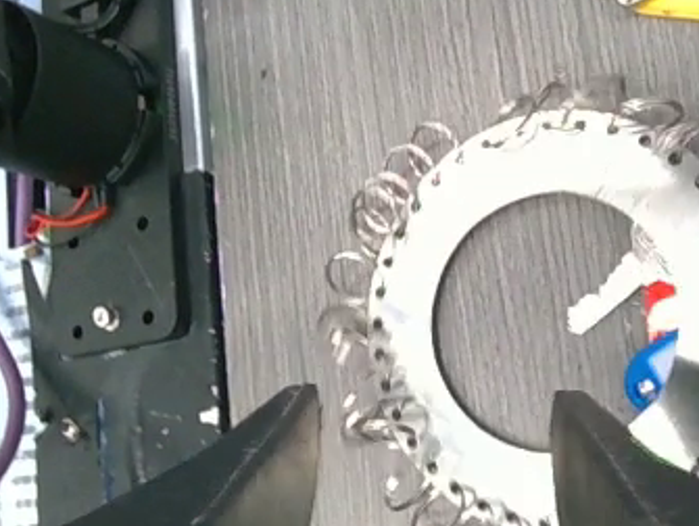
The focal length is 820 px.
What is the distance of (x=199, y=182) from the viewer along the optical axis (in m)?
0.355

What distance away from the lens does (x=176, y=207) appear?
1.156ft

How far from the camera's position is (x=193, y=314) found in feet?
1.137

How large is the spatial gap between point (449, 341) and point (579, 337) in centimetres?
4.7

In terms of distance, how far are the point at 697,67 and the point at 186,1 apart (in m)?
0.222

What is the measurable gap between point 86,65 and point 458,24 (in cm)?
14.3

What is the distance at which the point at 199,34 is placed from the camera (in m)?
0.370

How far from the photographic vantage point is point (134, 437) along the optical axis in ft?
1.161

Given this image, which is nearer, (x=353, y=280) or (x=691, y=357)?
(x=691, y=357)

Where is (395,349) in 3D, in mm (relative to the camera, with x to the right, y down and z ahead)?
(17, 32, 298)

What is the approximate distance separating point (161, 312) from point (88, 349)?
4.4 centimetres

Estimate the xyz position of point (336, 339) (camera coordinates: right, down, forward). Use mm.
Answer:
(-4, 29, 313)

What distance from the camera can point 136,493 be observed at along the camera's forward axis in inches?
3.84

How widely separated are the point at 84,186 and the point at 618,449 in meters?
0.302

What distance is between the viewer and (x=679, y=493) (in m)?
0.088

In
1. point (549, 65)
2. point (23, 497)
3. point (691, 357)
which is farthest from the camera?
point (23, 497)

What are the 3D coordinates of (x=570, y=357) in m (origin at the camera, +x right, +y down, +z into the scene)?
(0.074, 0.032, 0.265)

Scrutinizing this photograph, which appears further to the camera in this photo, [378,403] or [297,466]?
[378,403]

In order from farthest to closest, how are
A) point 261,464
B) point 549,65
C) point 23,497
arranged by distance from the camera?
point 23,497
point 549,65
point 261,464

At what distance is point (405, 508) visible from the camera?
28.8 cm

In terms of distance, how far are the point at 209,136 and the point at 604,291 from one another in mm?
184

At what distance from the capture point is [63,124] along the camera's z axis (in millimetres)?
324

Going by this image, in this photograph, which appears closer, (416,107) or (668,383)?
(668,383)
